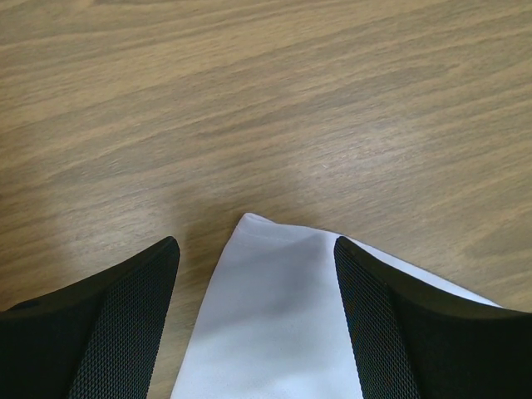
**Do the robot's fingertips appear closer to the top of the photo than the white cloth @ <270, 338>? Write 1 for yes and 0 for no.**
1

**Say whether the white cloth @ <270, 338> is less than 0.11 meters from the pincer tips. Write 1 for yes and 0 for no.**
1

